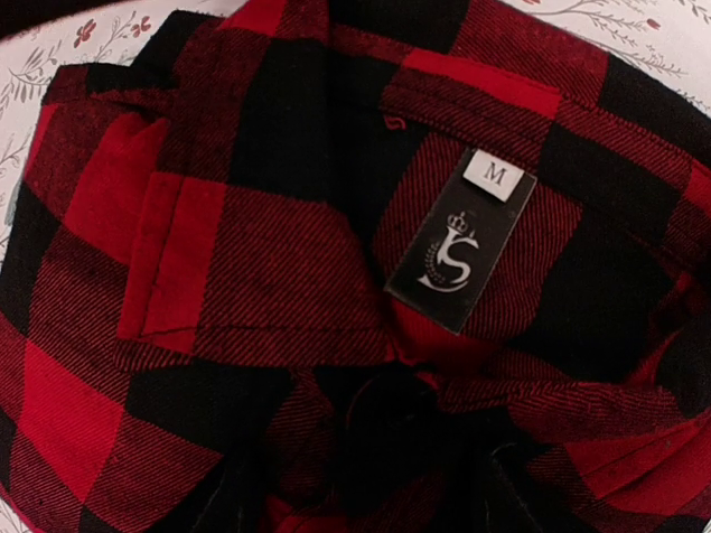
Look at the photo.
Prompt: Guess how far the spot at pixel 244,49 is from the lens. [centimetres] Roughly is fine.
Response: The camera is 8 centimetres from the spot at pixel 244,49.

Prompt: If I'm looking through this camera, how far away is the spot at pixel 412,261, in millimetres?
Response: I'd say 76 millimetres.

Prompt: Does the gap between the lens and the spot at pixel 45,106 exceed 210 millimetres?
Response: no

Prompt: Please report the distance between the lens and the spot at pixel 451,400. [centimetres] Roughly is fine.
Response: Its depth is about 7 centimetres.

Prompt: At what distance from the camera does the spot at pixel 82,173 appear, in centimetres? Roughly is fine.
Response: About 8 centimetres from the camera.

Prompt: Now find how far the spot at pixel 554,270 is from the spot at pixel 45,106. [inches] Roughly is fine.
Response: The distance is about 6 inches.

